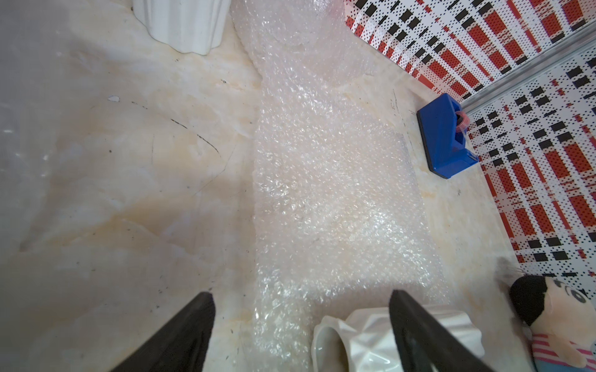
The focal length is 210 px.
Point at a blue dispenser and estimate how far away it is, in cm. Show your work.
Position in the image: (450, 158)
Edge pixels: (432, 101), (456, 173)
Apparent size = √((456 - 432)² + (173 - 101)²) = 76 px
Actual size ≈ 15.6 cm
Depth = focal length · actual size / apparent size = 210 · 15.6 / 76 = 43.1 cm
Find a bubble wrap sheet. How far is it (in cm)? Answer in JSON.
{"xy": [344, 242], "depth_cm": 23.8}
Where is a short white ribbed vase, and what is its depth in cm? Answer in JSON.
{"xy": [185, 24], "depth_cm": 18.8}
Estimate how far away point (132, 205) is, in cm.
14.9
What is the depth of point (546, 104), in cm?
56.4
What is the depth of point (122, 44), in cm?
18.4
